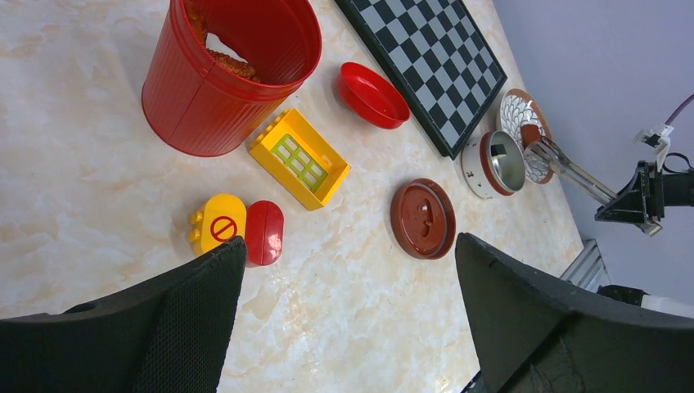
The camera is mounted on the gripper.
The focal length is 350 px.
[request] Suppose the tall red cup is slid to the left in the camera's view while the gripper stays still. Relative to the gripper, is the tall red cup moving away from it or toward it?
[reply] away from it
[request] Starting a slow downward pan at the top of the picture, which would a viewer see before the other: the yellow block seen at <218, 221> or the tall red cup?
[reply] the tall red cup
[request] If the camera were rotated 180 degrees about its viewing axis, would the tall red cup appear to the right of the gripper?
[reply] yes
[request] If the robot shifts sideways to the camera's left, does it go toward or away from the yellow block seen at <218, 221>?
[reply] toward
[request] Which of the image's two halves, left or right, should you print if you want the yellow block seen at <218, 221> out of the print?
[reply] right
